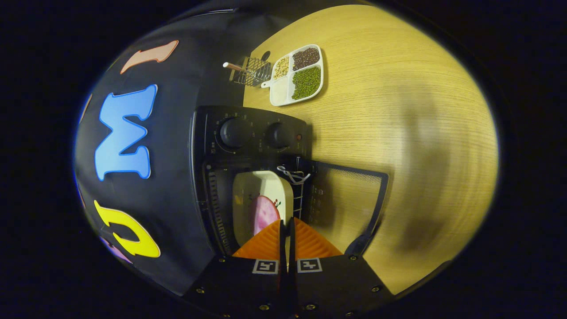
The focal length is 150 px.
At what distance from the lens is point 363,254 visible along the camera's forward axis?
17.6cm

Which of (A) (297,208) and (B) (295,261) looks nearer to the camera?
(B) (295,261)

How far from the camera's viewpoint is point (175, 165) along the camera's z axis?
350mm

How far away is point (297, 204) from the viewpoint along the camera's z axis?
0.679ft

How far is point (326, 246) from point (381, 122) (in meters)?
0.178

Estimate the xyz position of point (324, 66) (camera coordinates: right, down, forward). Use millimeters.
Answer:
(75, -202, 197)

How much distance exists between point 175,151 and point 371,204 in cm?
50.6

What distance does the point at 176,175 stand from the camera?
1.165ft

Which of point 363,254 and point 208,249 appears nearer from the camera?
point 363,254

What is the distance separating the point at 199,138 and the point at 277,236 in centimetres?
13.1

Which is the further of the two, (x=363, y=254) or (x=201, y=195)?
(x=363, y=254)

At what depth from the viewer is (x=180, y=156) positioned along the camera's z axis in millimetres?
359

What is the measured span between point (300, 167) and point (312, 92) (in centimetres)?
15.0

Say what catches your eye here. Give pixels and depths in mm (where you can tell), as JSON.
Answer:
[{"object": "white dish", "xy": [259, 199]}, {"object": "pale wooden counter", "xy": [398, 110], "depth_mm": 128}]

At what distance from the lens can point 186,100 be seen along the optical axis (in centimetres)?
33.7

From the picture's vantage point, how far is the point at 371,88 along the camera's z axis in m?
0.149

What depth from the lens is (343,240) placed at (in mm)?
193

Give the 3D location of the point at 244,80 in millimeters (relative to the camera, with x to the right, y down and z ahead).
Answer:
(-110, -255, 317)
